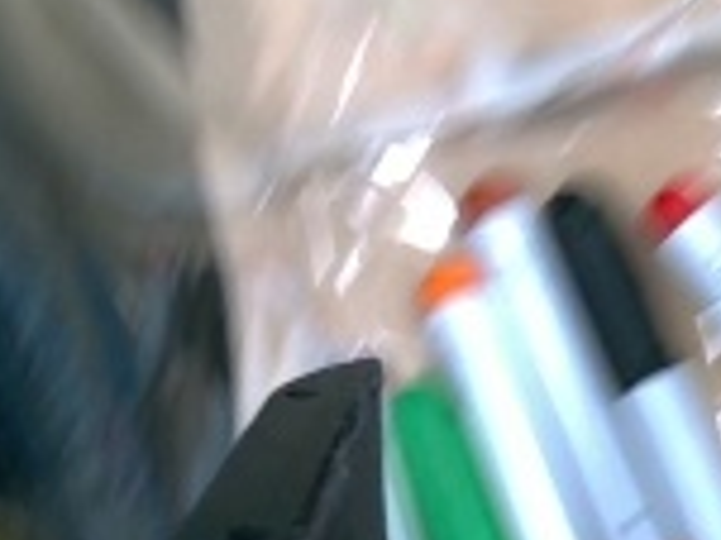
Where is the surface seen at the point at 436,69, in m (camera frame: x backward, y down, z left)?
(-0.247, -0.046, -0.019)

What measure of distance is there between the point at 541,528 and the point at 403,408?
39mm

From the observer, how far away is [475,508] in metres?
0.210

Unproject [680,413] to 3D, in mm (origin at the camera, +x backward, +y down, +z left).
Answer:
(-204, 29, -65)

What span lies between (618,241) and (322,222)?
6.9 cm

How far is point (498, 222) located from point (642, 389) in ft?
0.163

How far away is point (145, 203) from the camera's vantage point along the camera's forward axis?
270 millimetres

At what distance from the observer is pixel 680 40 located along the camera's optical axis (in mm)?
232

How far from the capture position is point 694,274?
0.697 ft

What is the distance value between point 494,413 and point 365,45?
9.4 cm

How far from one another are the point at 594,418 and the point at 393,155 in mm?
78

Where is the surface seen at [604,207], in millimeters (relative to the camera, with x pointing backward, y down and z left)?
(-220, -13, -53)

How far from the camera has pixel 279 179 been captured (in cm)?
24.9

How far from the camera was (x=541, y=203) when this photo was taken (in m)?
0.233

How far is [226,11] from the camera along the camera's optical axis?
26.2 centimetres

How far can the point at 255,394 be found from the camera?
0.241m

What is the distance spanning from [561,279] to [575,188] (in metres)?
0.020

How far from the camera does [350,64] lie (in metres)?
0.252
